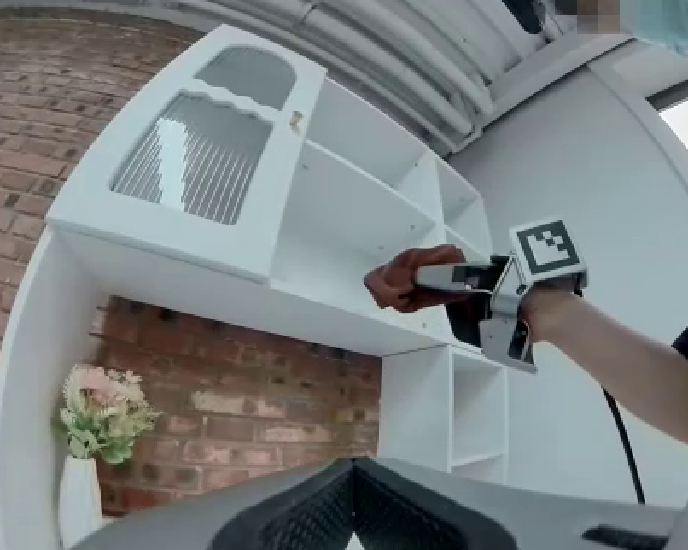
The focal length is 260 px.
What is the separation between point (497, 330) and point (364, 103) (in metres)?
0.743

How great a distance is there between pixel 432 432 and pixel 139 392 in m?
0.587

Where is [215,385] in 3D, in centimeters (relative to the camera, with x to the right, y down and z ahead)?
(-29.7, 24.1, 51.7)

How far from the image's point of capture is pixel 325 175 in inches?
22.85

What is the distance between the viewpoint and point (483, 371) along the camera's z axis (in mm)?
681

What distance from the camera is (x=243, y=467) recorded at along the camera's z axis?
46.7 cm

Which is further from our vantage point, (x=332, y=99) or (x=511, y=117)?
(x=511, y=117)

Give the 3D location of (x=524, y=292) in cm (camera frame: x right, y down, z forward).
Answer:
(17.4, 1.1, 22.0)

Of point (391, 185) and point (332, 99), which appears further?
point (391, 185)

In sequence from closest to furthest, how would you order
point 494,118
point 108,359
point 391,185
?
1. point 108,359
2. point 391,185
3. point 494,118

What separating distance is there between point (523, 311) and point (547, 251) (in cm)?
6.6

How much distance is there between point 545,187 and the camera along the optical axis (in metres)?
1.079

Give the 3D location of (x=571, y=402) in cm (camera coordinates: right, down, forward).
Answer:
(83.5, 42.0, 67.5)

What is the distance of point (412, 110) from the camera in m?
1.311

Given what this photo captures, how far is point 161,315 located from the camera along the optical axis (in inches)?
20.15

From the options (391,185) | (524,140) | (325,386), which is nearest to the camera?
(325,386)

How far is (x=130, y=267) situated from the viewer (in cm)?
32.1

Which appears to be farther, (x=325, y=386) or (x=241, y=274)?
(x=325, y=386)

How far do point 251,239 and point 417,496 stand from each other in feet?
1.125

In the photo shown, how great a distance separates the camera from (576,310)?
0.652ft

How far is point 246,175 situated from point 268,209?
72mm

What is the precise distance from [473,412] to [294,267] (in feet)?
2.213

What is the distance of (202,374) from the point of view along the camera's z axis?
0.511 meters
